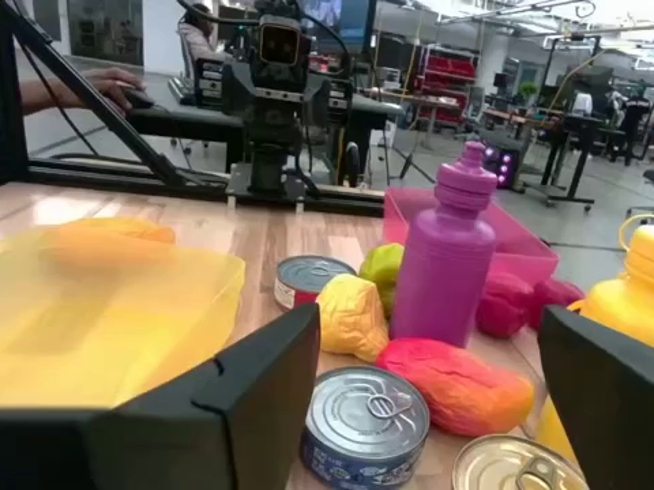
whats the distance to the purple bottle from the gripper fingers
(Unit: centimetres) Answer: About 24.9 centimeters straight-line.
